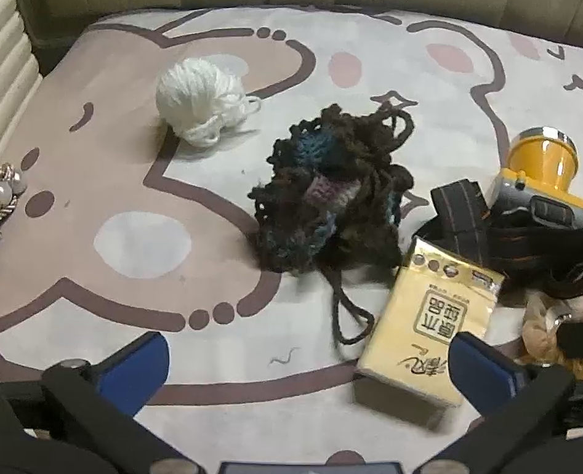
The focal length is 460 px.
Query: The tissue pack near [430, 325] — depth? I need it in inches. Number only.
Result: 8.1
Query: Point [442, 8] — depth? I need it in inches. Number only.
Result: 16.9
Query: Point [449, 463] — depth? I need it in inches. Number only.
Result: 2.4
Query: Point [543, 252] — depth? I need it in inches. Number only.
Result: 8.5
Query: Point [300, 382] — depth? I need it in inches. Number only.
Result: 8.8
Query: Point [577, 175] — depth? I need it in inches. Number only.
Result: 12.0
